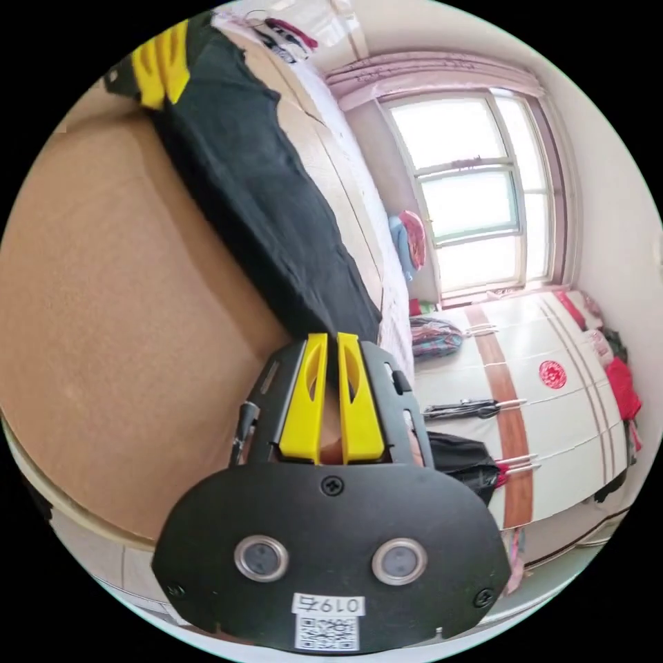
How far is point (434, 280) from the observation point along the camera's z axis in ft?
9.44

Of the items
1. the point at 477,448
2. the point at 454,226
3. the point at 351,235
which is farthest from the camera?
the point at 454,226

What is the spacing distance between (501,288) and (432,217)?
1719mm

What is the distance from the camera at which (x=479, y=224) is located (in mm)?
2245

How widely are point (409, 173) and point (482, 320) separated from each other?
7.344 feet

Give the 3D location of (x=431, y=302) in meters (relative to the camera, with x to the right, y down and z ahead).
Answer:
(1.718, -0.551, 3.112)

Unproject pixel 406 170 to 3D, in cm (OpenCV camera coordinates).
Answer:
(94.8, -213.1, 188.8)

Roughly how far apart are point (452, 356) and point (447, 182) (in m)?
2.46

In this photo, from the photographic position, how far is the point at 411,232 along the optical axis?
1.96 meters

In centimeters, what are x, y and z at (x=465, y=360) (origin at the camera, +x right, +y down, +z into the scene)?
(156.0, 31.3, 196.7)

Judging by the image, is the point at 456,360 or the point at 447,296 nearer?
the point at 456,360

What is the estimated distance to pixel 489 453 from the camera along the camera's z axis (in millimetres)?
1171

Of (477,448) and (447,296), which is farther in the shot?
(447,296)

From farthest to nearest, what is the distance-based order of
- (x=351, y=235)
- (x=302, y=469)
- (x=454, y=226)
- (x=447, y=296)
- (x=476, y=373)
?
1. (x=447, y=296)
2. (x=454, y=226)
3. (x=476, y=373)
4. (x=351, y=235)
5. (x=302, y=469)

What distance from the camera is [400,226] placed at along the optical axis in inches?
74.69

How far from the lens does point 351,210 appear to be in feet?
1.91

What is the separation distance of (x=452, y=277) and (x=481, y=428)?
2.58 m

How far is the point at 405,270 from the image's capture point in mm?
2224

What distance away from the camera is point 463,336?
218.8 centimetres

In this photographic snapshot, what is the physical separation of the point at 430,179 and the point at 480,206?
91.0 centimetres

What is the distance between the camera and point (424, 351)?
214.9 centimetres

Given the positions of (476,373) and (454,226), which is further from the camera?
(454,226)

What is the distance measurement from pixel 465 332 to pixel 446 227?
1.65m
